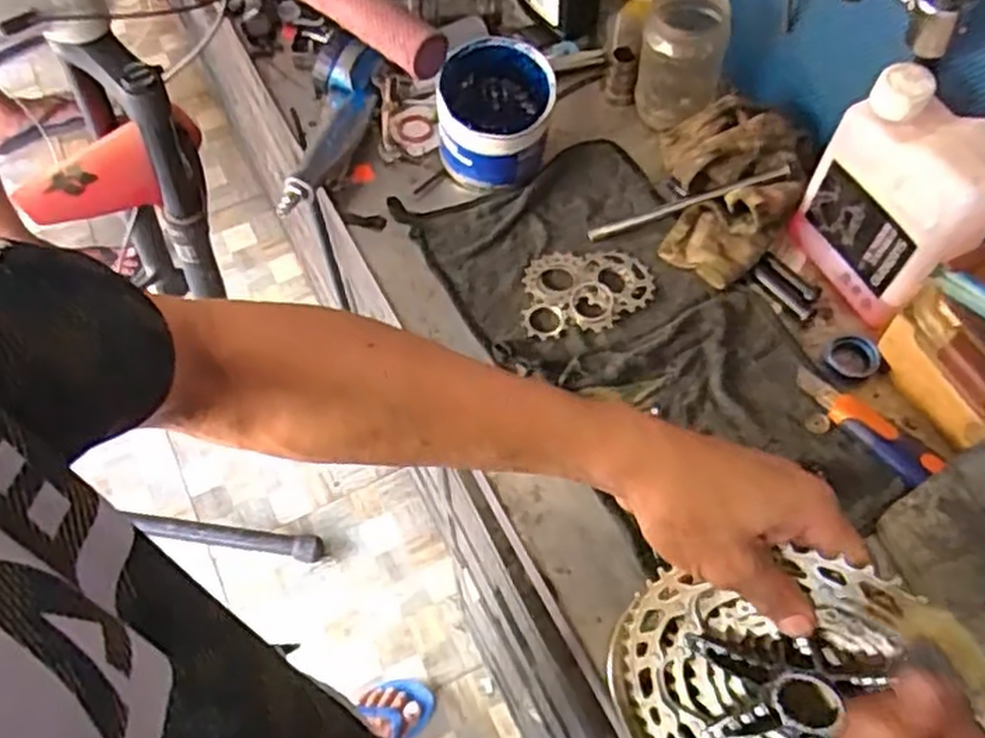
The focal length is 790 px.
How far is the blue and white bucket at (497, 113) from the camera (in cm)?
72.4
